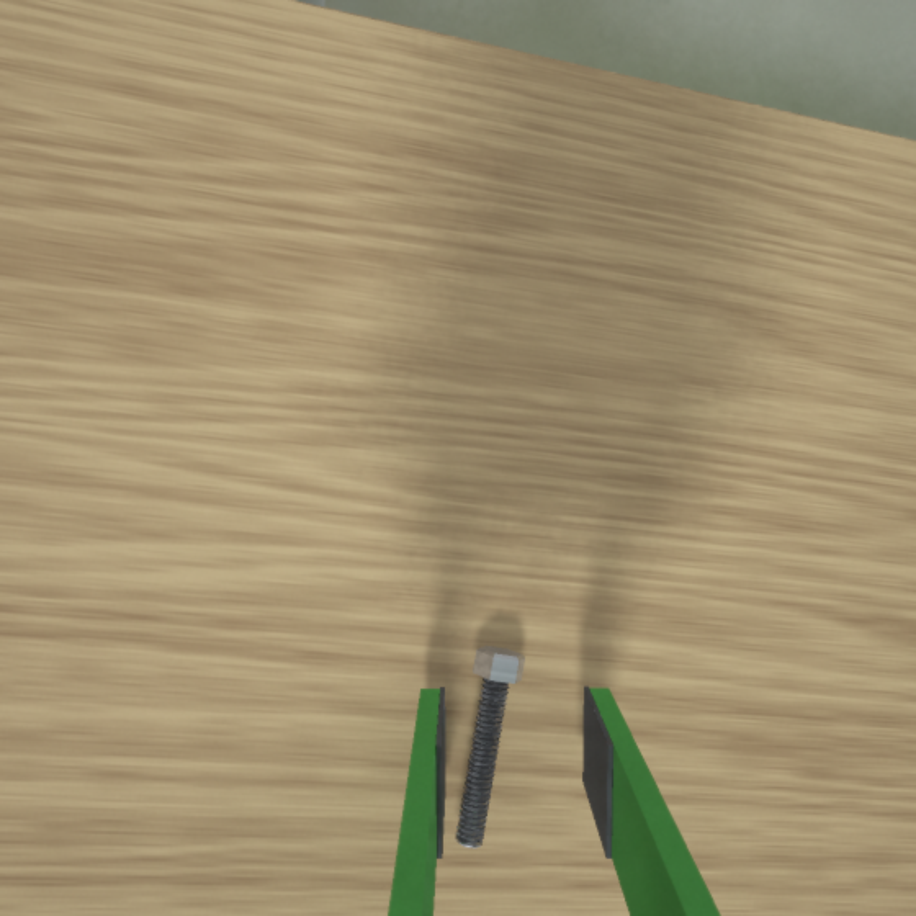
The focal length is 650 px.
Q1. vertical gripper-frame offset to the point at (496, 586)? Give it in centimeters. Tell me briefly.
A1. About 2.8 centimeters up.

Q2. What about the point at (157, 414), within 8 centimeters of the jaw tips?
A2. Nope.

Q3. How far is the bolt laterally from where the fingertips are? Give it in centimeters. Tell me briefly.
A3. About 0.6 centimeters to the left.

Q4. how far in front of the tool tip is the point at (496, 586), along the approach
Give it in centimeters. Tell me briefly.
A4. Approximately 1.2 centimeters.

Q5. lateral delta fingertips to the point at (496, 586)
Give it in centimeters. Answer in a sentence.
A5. My estimate is 0.3 centimeters to the left.

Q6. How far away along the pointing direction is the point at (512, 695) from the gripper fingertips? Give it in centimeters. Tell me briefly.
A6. 0.8 centimeters more.

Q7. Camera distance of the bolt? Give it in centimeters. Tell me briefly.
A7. About 13.3 centimeters from the camera.

